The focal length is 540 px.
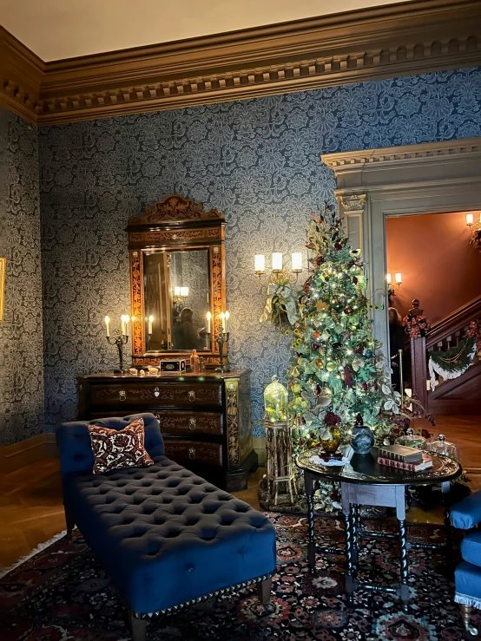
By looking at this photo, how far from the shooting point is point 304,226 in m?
6.18

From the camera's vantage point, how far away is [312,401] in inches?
190

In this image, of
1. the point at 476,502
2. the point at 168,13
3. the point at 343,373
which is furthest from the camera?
the point at 168,13

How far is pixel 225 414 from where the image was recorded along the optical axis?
217 inches

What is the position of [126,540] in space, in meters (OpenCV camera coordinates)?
(-0.62, 1.19, 2.91)

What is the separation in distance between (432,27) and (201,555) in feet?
18.4

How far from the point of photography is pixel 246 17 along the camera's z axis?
5703 mm

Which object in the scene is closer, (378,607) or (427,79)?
(378,607)

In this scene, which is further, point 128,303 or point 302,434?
point 128,303

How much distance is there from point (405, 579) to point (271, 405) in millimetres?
2212

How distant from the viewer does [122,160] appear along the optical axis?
6773 mm

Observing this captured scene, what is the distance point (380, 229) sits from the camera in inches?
234

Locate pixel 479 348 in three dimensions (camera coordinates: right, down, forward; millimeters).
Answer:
(4195, 487, 9414)

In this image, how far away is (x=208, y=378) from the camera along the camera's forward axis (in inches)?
220

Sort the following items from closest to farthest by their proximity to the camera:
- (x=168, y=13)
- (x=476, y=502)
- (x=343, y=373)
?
(x=476, y=502) → (x=343, y=373) → (x=168, y=13)

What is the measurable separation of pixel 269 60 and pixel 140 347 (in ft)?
12.2

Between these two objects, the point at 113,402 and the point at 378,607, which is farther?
the point at 113,402

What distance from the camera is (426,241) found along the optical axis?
37.6ft

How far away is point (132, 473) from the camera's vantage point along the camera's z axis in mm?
4172

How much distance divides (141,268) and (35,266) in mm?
1469

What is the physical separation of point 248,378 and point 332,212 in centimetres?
213

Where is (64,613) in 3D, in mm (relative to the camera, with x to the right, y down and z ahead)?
(-1036, 1729, 3162)

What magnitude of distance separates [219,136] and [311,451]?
162 inches
